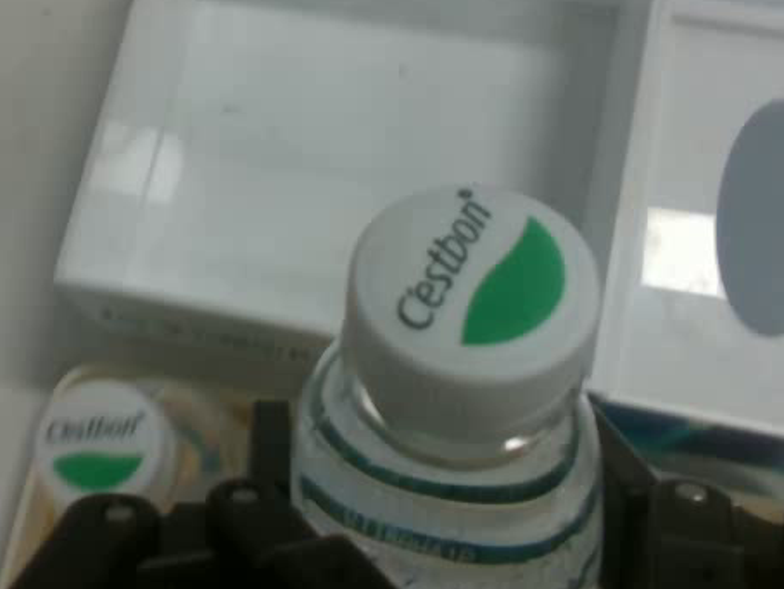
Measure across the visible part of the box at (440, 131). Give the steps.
Actual size ~ 23.9 cm
Edge pixels: (107, 93), (724, 164)
Apparent size = sqrt((724 - 107)**2 + (164 - 93)**2) = 621 px
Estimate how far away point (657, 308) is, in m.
0.39
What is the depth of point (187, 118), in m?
0.47
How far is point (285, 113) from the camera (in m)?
0.47
